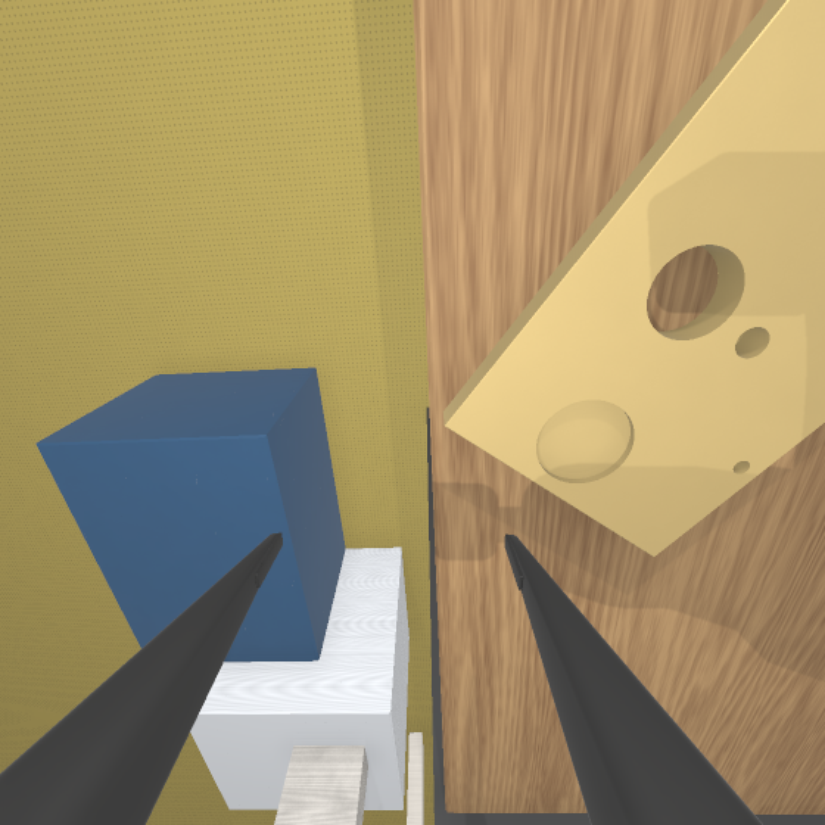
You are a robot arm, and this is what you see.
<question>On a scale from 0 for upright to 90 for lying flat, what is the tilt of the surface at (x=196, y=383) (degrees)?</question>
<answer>0°.</answer>
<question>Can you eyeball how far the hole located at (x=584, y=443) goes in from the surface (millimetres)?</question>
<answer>4 millimeters.</answer>
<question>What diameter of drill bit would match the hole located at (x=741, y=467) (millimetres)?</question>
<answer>7 millimeters.</answer>
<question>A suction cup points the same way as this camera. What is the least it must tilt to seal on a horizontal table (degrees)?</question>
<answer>25°.</answer>
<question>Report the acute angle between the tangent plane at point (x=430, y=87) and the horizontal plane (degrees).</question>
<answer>0°.</answer>
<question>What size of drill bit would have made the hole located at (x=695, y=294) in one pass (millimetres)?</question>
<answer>35 millimeters.</answer>
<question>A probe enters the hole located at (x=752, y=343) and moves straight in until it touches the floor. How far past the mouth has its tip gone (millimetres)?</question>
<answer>14 millimeters.</answer>
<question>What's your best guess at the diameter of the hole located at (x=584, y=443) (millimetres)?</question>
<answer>42 millimeters.</answer>
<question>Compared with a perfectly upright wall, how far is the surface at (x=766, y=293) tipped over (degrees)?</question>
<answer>90°.</answer>
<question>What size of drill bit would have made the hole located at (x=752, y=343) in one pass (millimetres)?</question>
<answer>13 millimeters.</answer>
